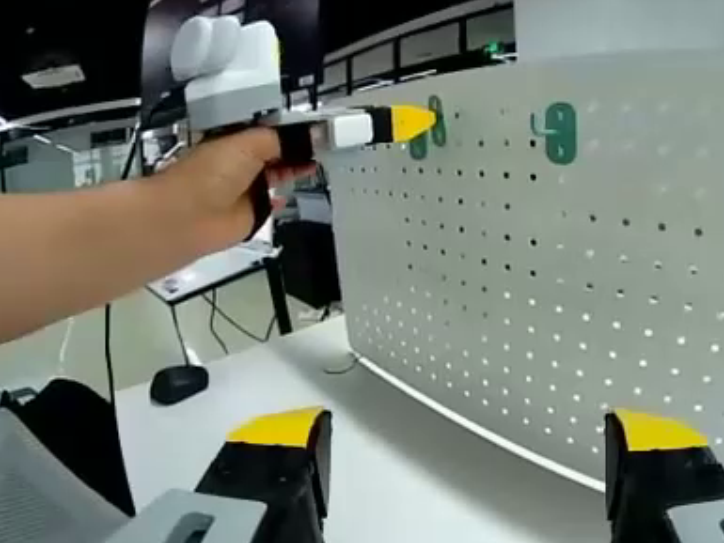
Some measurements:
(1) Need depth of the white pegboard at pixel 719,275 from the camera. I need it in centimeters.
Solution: 17.0 centimeters
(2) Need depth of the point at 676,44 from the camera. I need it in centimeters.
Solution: 161.3 centimeters
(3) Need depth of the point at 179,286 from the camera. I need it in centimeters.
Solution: 69.2 centimeters
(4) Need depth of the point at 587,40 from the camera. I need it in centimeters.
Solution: 205.8 centimeters
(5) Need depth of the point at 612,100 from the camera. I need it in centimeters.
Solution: 20.1 centimeters
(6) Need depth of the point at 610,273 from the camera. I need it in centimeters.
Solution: 23.8 centimeters
